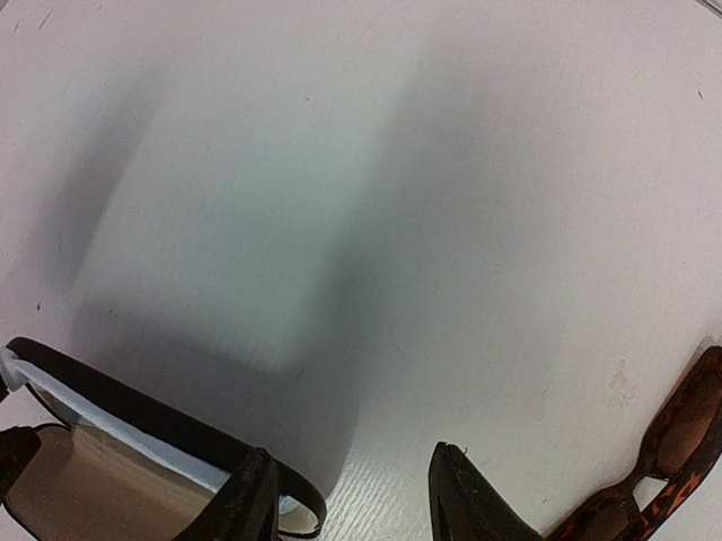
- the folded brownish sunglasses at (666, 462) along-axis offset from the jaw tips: 0.7 centimeters.
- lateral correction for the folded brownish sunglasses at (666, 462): Right.
